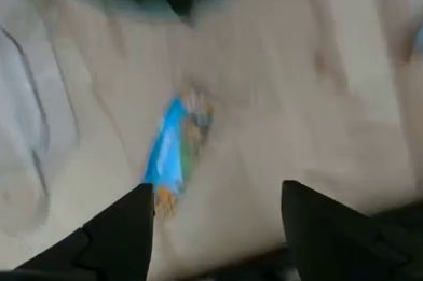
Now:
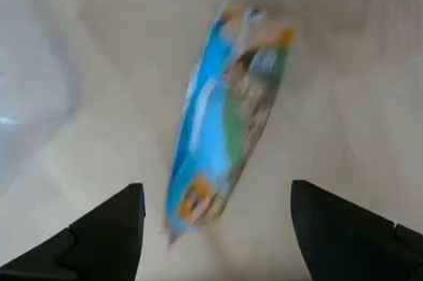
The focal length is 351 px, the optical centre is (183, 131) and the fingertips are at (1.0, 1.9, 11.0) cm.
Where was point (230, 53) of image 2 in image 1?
[184, 113]
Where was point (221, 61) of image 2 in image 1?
[178, 117]
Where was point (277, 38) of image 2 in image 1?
[208, 107]
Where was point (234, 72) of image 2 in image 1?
[187, 124]
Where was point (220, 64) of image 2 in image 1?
[177, 118]
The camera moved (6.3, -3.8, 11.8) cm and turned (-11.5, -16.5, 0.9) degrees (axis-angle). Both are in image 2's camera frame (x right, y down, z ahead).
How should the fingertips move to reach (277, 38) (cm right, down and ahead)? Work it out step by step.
Same point in image 1: (208, 107)
Lens distortion: small
With the camera's turn undone = (208, 107) rotated by (11.5, 16.5, -0.9) degrees = (317, 28)
Disparity in x = 317 − 277 = 40 px
Pixels from centre = 317 − 183 = 134 px
Depth = (focal length × move right − pixels from centre × move ahead) ÷ disparity = (351 × 6.3 − 134 × 11.8) ÷ 40 = (2211.3 − 1581.2) ÷ 40 = 630.1 ÷ 40 = 15.8 cm
Right of the camera = (x − centre x) × depth ÷ focal length = (277 − 183) × 15.8 ÷ 351 = 4.2 cm
Down from the camera = (y − centre y) × depth ÷ focal length = (38 − 131) × 15.8 ÷ 351 = -4.2 cm
Offset = (right, down, depth) − fingertips = (4.2, -4.2, 15.8) − (1.0, 1.9, 11.0) = (3.2, -6.1, 4.8) cm
Between the fingers? no
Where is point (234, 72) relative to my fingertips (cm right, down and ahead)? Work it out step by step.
Same point in image 1: (187, 124)
Lens distortion: small
With the camera's turn undone = (187, 124) rotated by (11.5, 16.5, -0.9) degrees = (292, 49)
Disparity in x = 292 − 234 = 58 px
Pixels from centre = 292 − 183 = 109 px
Depth = (focal length × move right − pixels from centre × move ahead) ÷ disparity = (351 × 6.3 − 109 × 11.8) ÷ 58 = (2211.3 − 1286.2) ÷ 58 = 925.1 ÷ 58 = 16.0 cm
Right of the camera = (x − centre x) × depth ÷ focal length = (234 − 183) × 16.0 ÷ 351 = 2.3 cm
Down from the camera = (y − centre y) × depth ÷ focal length = (72 − 131) × 16.0 ÷ 351 = -2.7 cm
Offset = (right, down, depth) − fingertips = (2.3, -2.7, 16.0) − (1.0, 1.9, 11.0) = (1.3, -4.6, 5.0) cm
Between the fingers? no
